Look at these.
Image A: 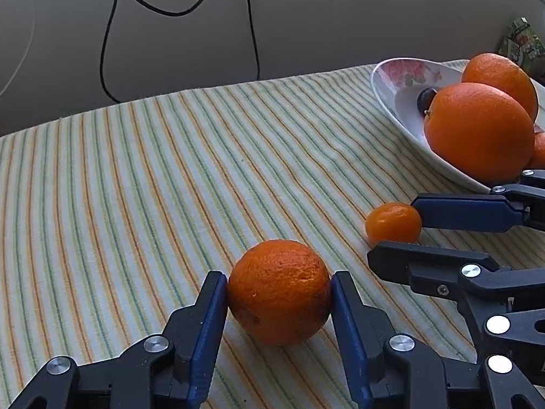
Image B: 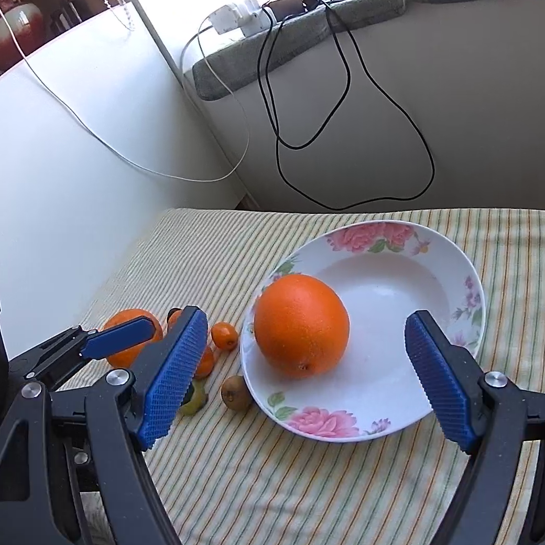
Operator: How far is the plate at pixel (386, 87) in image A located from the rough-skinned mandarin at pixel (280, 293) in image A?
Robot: 19.2 cm.
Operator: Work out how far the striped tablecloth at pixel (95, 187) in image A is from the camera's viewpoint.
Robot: 16.4 cm.
